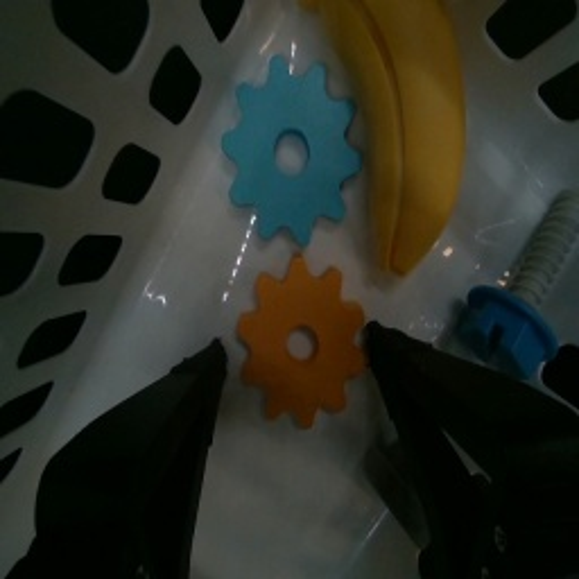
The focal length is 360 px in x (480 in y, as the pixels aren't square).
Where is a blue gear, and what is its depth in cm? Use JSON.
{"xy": [283, 105], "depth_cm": 13.2}
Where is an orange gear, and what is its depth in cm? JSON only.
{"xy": [292, 385], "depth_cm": 14.6}
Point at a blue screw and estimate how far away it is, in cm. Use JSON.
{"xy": [505, 329], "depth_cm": 12.4}
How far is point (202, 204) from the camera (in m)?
0.141
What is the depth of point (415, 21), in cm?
10.9
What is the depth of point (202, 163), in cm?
13.8
